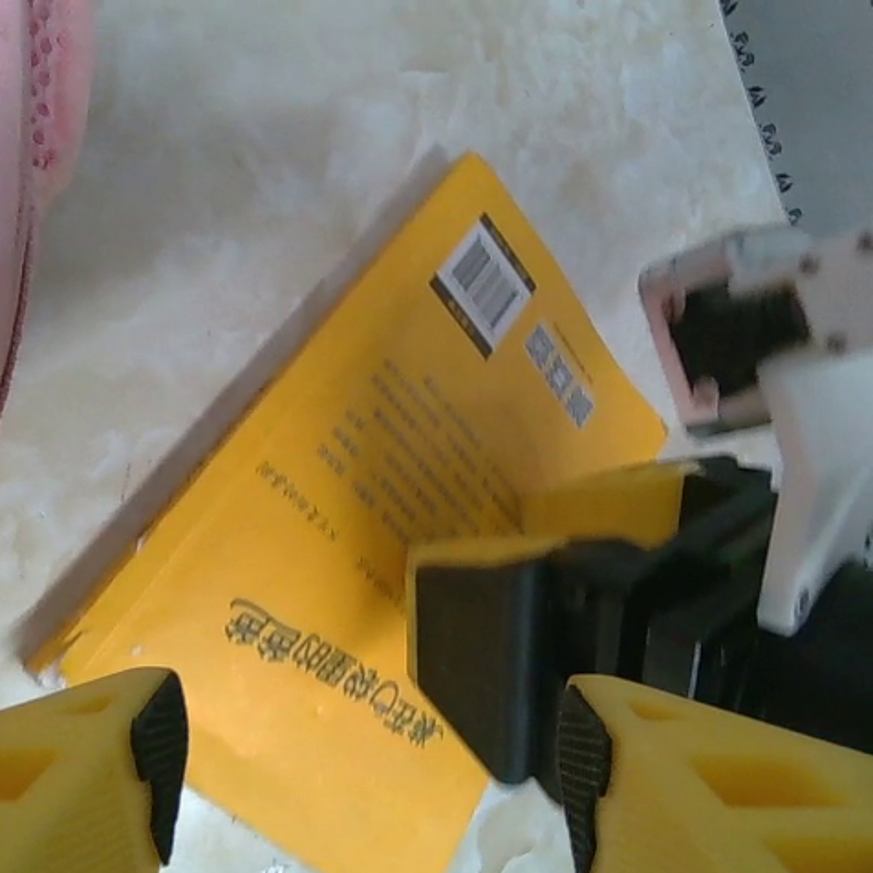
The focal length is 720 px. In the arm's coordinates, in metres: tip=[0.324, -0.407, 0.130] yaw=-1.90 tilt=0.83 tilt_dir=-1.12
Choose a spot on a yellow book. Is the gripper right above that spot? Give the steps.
Yellow book: pixel (458, 388)
Where the gripper would land: (114, 613)
Offset right in the picture ≈ 0.108 m
Offset up in the picture ≈ 0.065 m
Picture right, in the arm's axes = (cos(yaw), sin(yaw)) = (cos(-1.90), sin(-1.90)) = (-0.323, -0.946)
Picture up, in the arm's axes = (-sin(yaw), cos(yaw)) = (0.946, -0.323)
Move = offset right × picture right + offset up × picture up = 0.108 × (-0.323, -0.946) + 0.065 × (0.946, -0.323) = (0.027, -0.123) m
Target = tip + move = (0.324, -0.407) + (0.027, -0.123) = (0.351, -0.530) m
Length of the move = √(0.027² + (-0.123)²) = 0.126 m
Lined up (within 0.02 m)? 0.126 ≥ 0.02, so no
